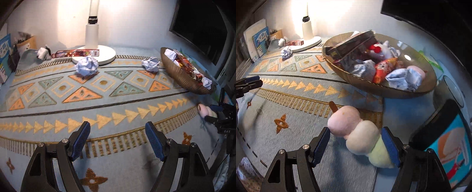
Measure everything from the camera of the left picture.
- the woven mat at x=118, y=103 depth (from camera): 7 inches
- farther from lens, the point at x=143, y=160 or the point at x=118, y=77: the point at x=118, y=77
- shallower of the point at x=171, y=38 and the point at x=69, y=131: the point at x=69, y=131
- distance camera to the point at x=185, y=92: 10 inches
- camera range to the point at x=159, y=49: 17 inches
